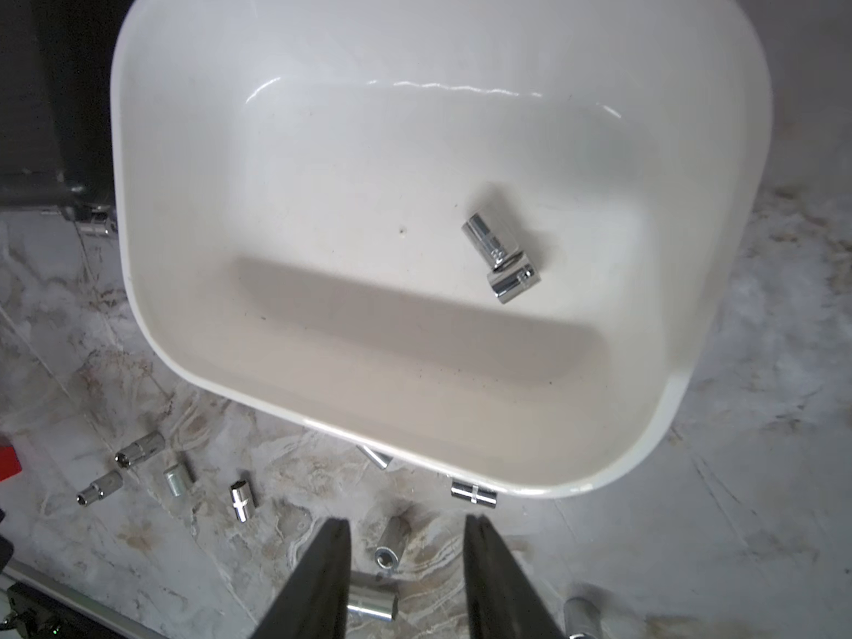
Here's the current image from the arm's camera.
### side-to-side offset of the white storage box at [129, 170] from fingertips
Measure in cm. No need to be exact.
13 centimetres to the left

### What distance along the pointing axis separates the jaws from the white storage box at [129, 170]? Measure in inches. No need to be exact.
about 5 inches

